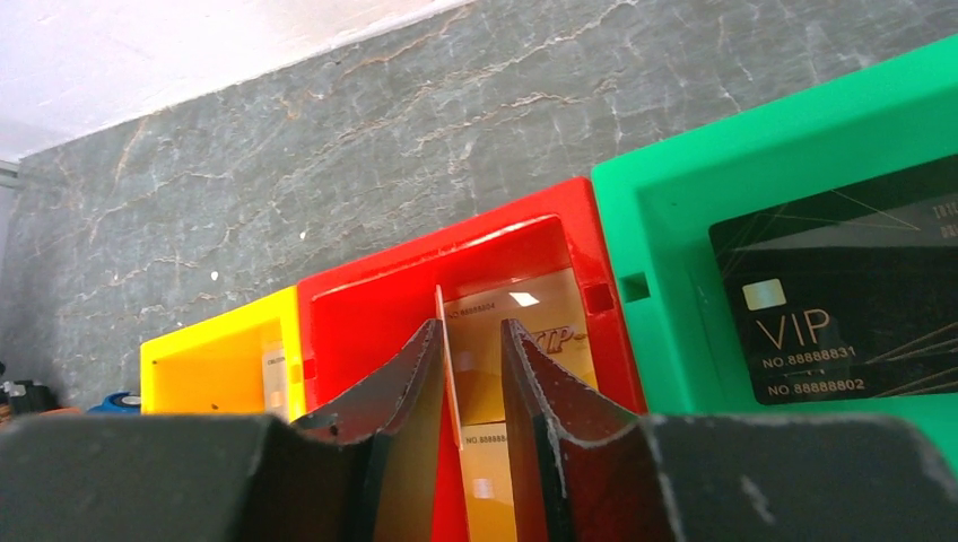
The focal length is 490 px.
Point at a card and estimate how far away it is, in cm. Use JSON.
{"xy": [839, 259], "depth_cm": 15.1}
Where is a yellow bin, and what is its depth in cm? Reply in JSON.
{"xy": [220, 367], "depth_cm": 25.8}
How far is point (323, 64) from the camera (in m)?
0.324
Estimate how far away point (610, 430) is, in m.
0.069
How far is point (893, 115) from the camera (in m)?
0.106
